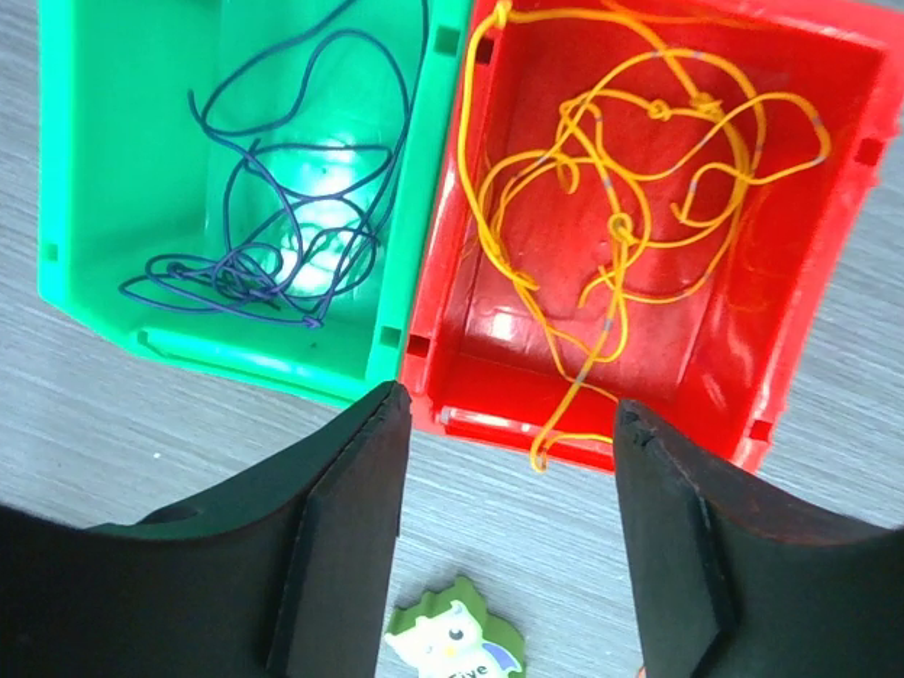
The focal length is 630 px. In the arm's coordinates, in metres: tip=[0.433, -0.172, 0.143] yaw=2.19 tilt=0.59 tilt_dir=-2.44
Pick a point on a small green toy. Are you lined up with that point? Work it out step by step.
Small green toy: at (457, 642)
Going straight down, the gripper lands at: (529, 295)
Gap right in the picture ≈ -0.036 m
Gap up in the picture ≈ -0.177 m
Picture right, in the arm's axes = (cos(yaw), sin(yaw)) = (cos(2.19), sin(2.19)) = (-0.580, 0.814)
Picture up, in the arm's axes = (-sin(yaw), cos(yaw)) = (-0.814, -0.580)
Move = gap right * picture right + gap up * picture up = -0.036 * (-0.580, 0.814) + (-0.177) * (-0.814, -0.580) = (0.165, 0.073) m
New position = tip + move = (0.433, -0.172) + (0.165, 0.073) = (0.598, -0.099) m
Length of the move = sqrt(0.165^2 + 0.073^2) = 0.180 m
Lined up (within 0.02 m)? 0.180 >= 0.02, so no
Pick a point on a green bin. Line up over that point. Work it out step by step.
Green bin: at (145, 41)
Going straight down, the gripper lands at: (529, 295)
Gap right in the picture ≈ -0.127 m
Gap up in the picture ≈ 0.094 m
Picture right, in the arm's axes = (cos(yaw), sin(yaw)) = (cos(2.19), sin(2.19)) = (-0.580, 0.814)
Picture up, in the arm's axes = (-sin(yaw), cos(yaw)) = (-0.814, -0.580)
Move = gap right * picture right + gap up * picture up = -0.127 * (-0.580, 0.814) + 0.094 * (-0.814, -0.580) = (-0.003, -0.158) m
New position = tip + move = (0.433, -0.172) + (-0.003, -0.158) = (0.430, -0.330) m
Length of the move = sqrt((-0.003)^2 + (-0.158)^2) = 0.158 m
Lined up already (within 0.02 m)? 0.158 >= 0.02, so no
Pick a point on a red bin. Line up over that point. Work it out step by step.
Red bin: at (832, 48)
Going straight down, the gripper lands at: (529, 295)
Gap right in the picture ≈ 0.085 m
Gap up in the picture ≈ 0.086 m
Picture right, in the arm's axes = (cos(yaw), sin(yaw)) = (cos(2.19), sin(2.19)) = (-0.580, 0.814)
Picture up, in the arm's axes = (-sin(yaw), cos(yaw)) = (-0.814, -0.580)
Move = gap right * picture right + gap up * picture up = 0.085 * (-0.580, 0.814) + 0.086 * (-0.814, -0.580) = (-0.119, 0.019) m
New position = tip + move = (0.433, -0.172) + (-0.119, 0.019) = (0.314, -0.153) m
Length of the move = sqrt((-0.119)^2 + 0.019^2) = 0.121 m
Lined up already (within 0.02 m)? 0.121 >= 0.02, so no
